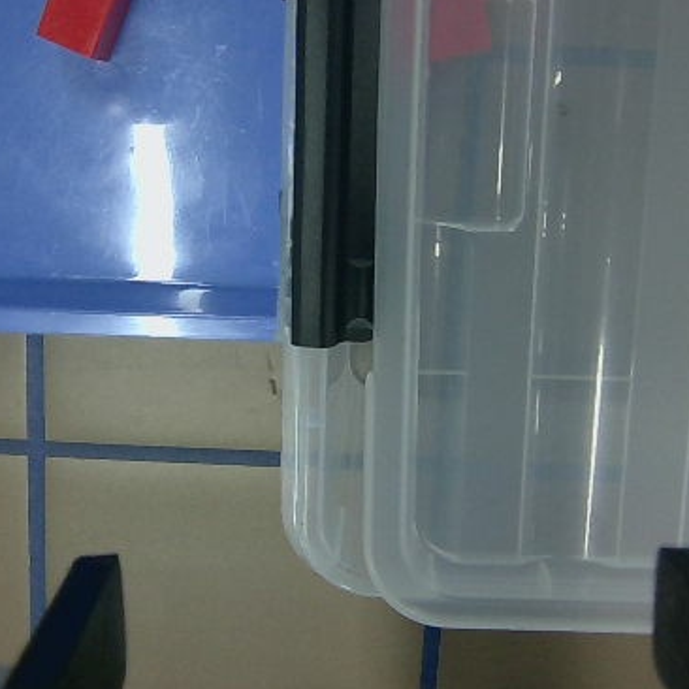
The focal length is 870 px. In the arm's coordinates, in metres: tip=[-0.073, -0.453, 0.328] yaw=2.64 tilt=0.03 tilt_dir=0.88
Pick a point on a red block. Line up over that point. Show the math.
Red block: pixel (81, 19)
Where the gripper would land: (355, 349)
Error right in the picture ≈ -0.130 m
Error up in the picture ≈ 0.137 m
Picture right, in the arm's axes = (cos(yaw), sin(yaw)) = (cos(2.64), sin(2.64)) = (-0.877, 0.481)
Picture up, in the arm's axes = (-sin(yaw), cos(yaw)) = (-0.481, -0.877)
Move = error right · picture right + error up · picture up = -0.130 · (-0.877, 0.481) + 0.137 · (-0.481, -0.877) = (0.048, -0.183) m
Target = tip + move = (-0.073, -0.453) + (0.048, -0.183) = (-0.025, -0.636) m
Length of the move = √(0.048² + (-0.183)²) = 0.189 m
Lined up before moving (within 0.02 m)? 0.189 ≥ 0.02, so no
